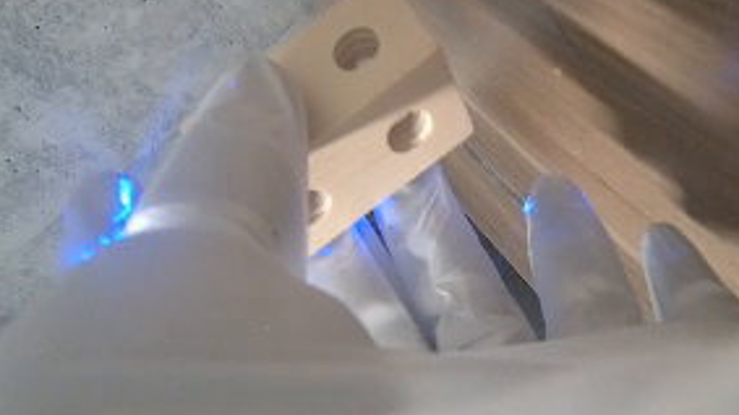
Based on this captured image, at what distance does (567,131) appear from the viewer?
244 millimetres

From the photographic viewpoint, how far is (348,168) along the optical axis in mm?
147

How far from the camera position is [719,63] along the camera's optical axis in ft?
0.428

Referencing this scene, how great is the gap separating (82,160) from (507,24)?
27.01 inches

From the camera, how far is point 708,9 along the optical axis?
12.4cm

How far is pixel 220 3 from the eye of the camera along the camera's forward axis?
0.772 meters

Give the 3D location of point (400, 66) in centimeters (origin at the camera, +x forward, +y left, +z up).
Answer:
(13.9, -0.8, 2.9)

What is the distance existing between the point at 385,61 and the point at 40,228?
792mm

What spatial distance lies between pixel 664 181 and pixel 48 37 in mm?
701

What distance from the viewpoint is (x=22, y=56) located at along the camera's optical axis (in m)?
0.724

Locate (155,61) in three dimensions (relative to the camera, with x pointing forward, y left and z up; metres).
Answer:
(0.777, 0.238, 0.149)

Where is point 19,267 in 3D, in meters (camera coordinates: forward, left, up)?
(0.836, 0.429, -0.079)

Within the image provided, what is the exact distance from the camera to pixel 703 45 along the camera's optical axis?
0.433 feet

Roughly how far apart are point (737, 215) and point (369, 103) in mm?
113

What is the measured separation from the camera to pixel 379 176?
150 millimetres

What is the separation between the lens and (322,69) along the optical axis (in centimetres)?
14.5
